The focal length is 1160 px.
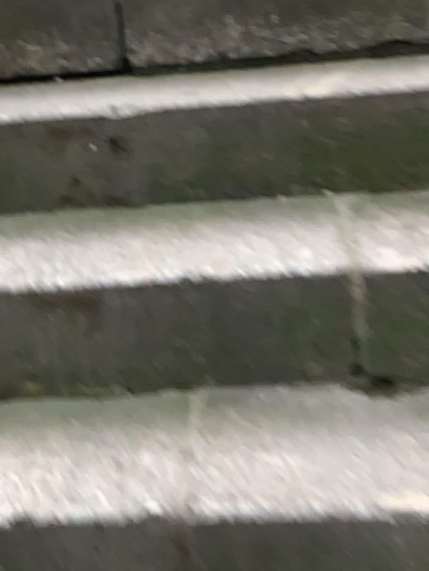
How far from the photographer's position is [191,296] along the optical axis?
1.53 metres

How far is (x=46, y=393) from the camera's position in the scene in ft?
5.24

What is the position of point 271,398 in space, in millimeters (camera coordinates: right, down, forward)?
(74, 146, 1545)

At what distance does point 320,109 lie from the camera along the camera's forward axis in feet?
5.66

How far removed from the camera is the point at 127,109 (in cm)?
176

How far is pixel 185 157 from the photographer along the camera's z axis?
1759 millimetres

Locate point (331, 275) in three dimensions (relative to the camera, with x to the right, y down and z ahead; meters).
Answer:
(0.15, -0.01, 1.54)

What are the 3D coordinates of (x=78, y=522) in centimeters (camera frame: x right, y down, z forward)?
(-15, 25, 129)

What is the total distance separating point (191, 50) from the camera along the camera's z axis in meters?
1.94

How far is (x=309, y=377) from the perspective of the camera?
154 centimetres

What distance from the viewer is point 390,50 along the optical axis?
6.35ft

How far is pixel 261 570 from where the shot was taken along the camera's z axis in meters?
1.31
